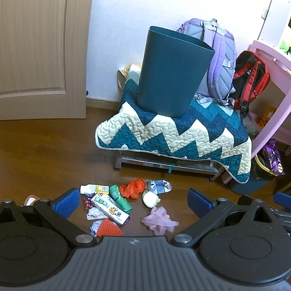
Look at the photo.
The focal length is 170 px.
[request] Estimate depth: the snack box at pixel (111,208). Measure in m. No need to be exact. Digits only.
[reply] 0.67
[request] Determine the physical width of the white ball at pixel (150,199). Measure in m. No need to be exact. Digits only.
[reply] 0.09
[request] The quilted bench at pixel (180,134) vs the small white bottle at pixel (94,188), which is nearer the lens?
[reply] quilted bench
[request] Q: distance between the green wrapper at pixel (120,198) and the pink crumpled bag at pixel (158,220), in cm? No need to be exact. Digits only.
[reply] 20
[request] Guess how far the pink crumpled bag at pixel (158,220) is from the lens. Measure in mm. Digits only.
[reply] 660
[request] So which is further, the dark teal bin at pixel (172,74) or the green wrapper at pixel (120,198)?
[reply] green wrapper
